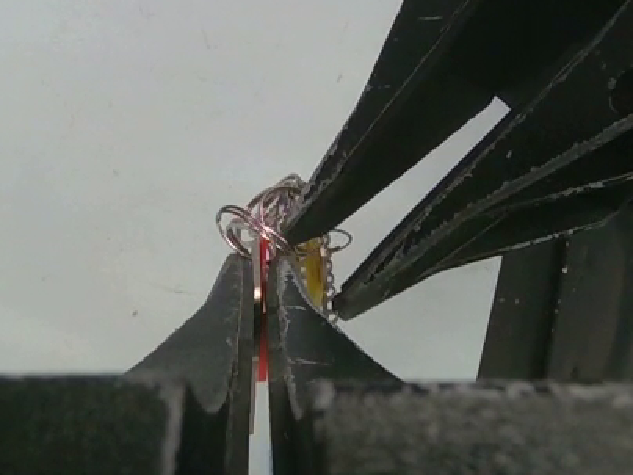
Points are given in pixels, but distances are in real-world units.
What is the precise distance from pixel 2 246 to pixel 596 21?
49.7 cm

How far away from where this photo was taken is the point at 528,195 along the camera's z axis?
0.143 meters

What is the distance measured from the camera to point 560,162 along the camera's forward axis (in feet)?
0.409

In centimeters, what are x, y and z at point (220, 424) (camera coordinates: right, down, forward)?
(-0.7, 1.3, 4.4)

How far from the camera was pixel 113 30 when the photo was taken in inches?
23.89

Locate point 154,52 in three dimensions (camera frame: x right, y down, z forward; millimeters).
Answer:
(-161, -183, 586)

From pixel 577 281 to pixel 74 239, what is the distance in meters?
0.386

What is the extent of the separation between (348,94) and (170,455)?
520 millimetres

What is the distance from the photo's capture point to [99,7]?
0.625 m

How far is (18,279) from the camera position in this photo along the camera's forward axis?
48.4cm

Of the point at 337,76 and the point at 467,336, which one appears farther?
the point at 337,76

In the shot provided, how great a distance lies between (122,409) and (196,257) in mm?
453

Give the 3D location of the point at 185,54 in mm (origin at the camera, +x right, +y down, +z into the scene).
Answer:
(-128, -179, 580)

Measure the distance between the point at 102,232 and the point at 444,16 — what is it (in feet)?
1.382

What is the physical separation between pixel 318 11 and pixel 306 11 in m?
0.012

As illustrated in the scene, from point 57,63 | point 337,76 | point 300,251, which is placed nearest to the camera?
point 300,251

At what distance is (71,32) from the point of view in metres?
0.612

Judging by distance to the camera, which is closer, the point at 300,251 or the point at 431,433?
the point at 431,433

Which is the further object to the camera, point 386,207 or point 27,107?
point 27,107

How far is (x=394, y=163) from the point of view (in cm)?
16.1

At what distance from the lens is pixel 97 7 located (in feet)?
2.052

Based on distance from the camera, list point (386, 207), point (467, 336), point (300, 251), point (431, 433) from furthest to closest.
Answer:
point (386, 207), point (467, 336), point (300, 251), point (431, 433)

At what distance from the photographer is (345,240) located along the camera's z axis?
0.468 meters
